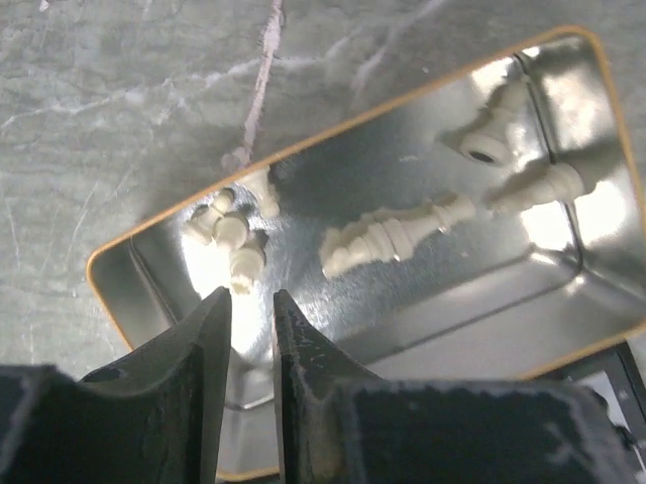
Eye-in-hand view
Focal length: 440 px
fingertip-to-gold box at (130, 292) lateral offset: Left: 5.4cm
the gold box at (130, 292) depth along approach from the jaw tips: 2.1cm
